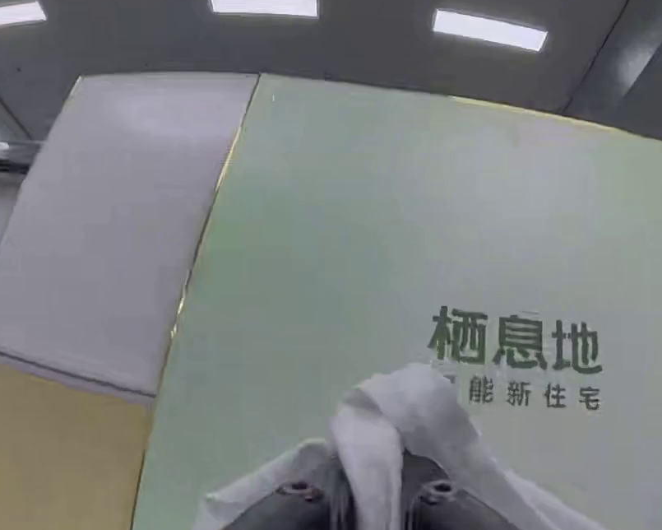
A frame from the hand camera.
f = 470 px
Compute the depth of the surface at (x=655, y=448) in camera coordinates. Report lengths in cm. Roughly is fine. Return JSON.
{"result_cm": 62}
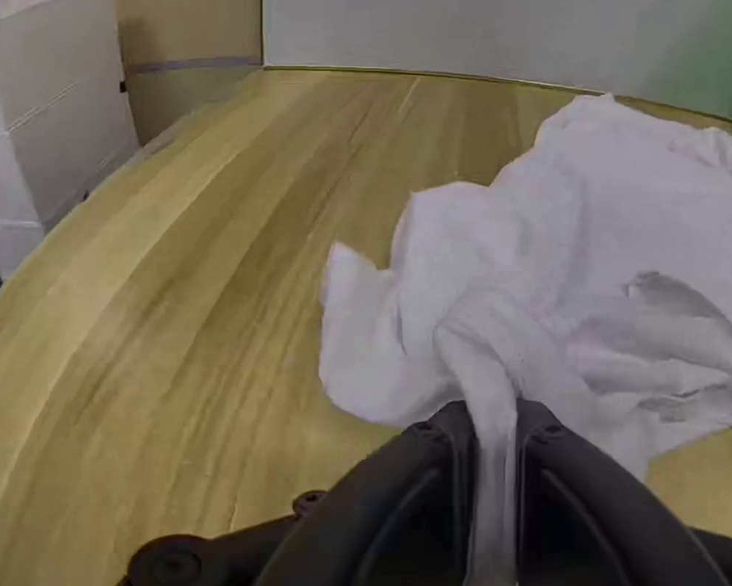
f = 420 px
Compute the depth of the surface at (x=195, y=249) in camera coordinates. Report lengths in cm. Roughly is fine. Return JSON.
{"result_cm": 29}
